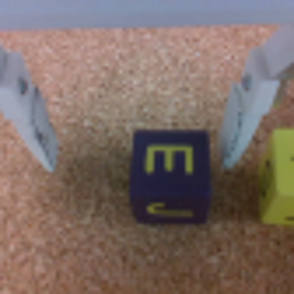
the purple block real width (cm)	3.3
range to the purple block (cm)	15.9
